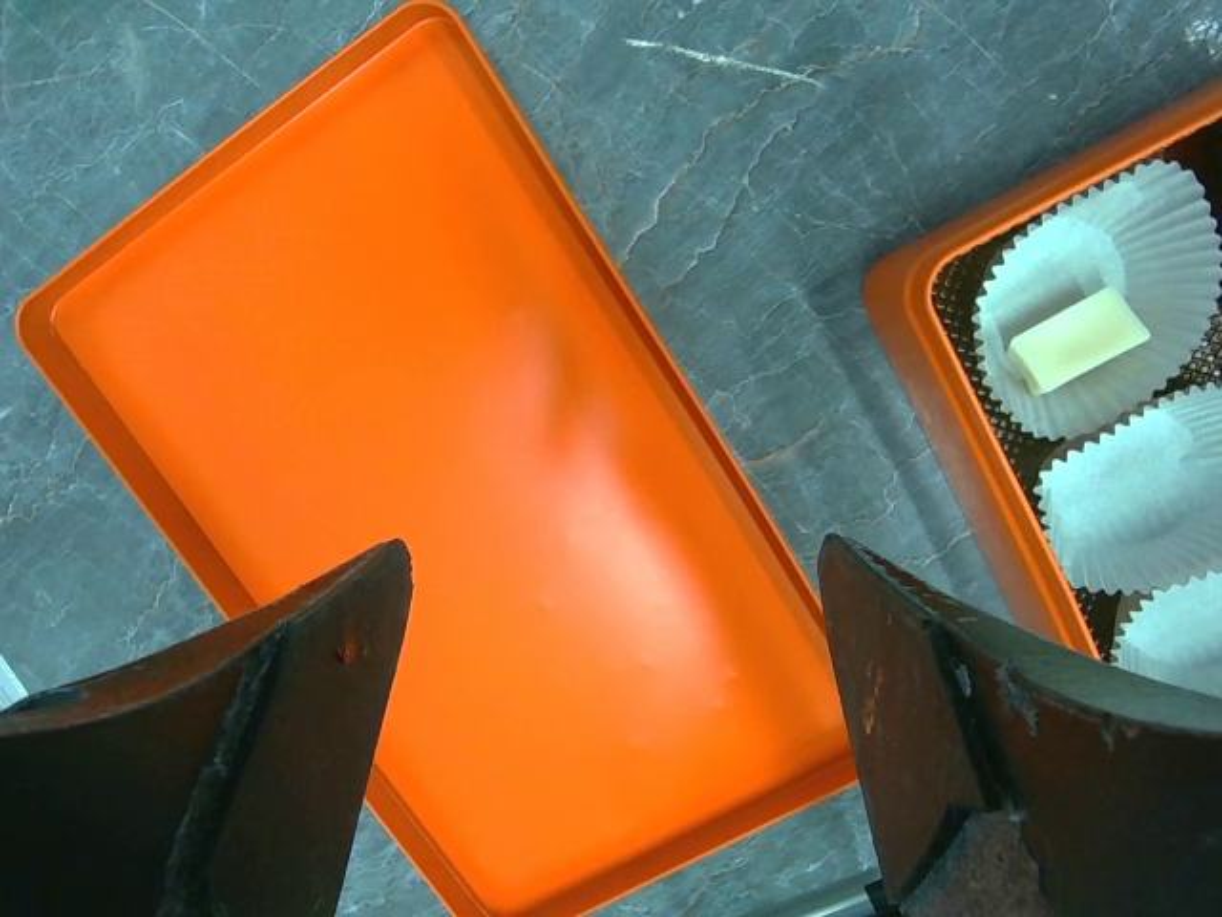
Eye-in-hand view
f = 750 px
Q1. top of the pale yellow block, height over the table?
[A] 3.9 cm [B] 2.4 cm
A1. [B]

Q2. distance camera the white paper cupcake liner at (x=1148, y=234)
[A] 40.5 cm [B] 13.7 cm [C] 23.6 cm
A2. [C]

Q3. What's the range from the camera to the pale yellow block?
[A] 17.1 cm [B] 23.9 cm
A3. [B]

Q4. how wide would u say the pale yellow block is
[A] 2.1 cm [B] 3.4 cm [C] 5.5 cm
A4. [A]

